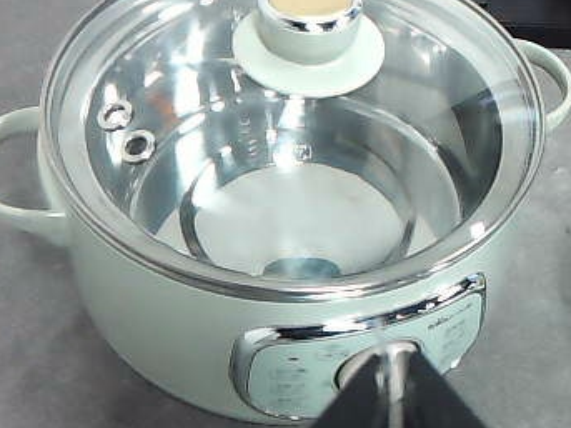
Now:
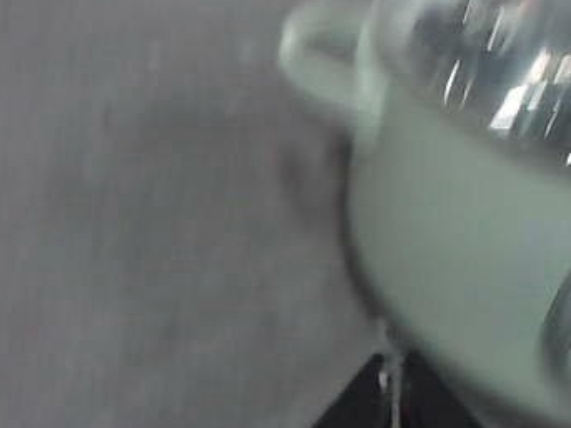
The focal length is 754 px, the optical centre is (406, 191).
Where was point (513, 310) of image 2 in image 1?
[206, 368]
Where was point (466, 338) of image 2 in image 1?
[183, 382]
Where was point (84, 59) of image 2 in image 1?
out of view
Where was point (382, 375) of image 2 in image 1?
on the gripper
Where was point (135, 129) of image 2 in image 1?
out of view
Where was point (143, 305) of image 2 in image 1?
out of view
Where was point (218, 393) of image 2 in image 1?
out of view
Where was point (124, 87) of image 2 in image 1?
out of view
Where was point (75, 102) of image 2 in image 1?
out of view
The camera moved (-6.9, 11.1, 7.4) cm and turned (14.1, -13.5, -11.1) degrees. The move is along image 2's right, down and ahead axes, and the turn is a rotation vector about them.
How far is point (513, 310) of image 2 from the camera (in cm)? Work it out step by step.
Same point in image 1: (206, 368)
Lens distortion: small
Without the rotation = (206, 368) rotated by (-14.1, 13.5, 11.1) degrees = (329, 540)
Parallax in y = 540 - 310 = 230 px
Pixels from centre = 540 - 191 = 349 px
Depth = (focal length * move down - pixels from centre * move ahead) / parallax = (754 * 11.1 - 349 * 7.4) / 230 = (8369.4 - 2582.6) / 230 = 5786.8 / 230 = 25.2 cm
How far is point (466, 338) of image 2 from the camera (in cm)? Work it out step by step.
Same point in image 1: (183, 382)
Lens distortion: small
Without the rotation = (183, 382) rotated by (-14.1, 13.5, 11.1) degrees = (303, 548)
Parallax in y = 548 - 338 = 210 px
Pixels from centre = 548 - 191 = 357 px
Depth = (focal length * move down - pixels from centre * move ahead) / parallax = (754 * 11.1 - 357 * 7.4) / 210 = (8369.4 - 2641.8) / 210 = 5727.6 / 210 = 27.3 cm
